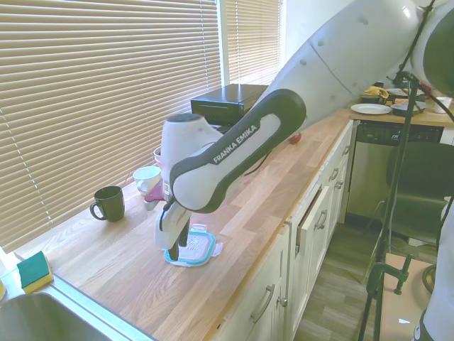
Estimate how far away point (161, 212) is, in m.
0.56
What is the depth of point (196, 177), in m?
0.43
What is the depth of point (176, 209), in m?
0.57
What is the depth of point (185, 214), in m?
0.63
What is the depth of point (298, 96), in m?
0.38
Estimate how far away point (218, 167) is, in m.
0.42
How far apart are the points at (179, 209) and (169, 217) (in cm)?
3.5
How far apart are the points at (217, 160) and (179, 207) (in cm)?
20.1
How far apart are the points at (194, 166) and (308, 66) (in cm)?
21.6
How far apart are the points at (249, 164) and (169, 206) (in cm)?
21.7
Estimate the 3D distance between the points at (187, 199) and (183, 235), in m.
0.28
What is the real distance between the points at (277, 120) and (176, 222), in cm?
31.9
